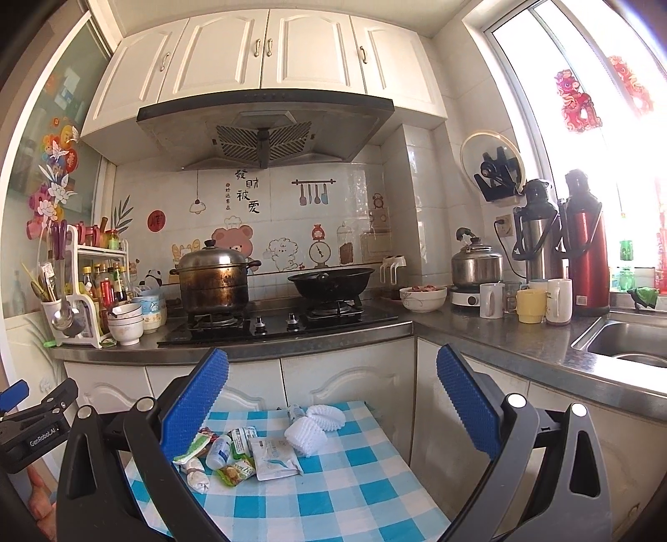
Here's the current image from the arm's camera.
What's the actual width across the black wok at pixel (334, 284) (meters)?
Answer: Approximately 0.106 m.
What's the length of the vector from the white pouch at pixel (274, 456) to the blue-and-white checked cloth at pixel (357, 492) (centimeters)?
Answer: It's about 18.5 cm.
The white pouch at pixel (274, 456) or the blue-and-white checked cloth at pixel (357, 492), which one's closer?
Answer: It looks like the blue-and-white checked cloth is nearer.
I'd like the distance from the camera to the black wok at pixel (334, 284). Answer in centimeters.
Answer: The black wok at pixel (334, 284) sits about 84.0 cm away.
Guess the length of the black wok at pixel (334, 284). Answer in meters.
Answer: It's about 0.248 m long.
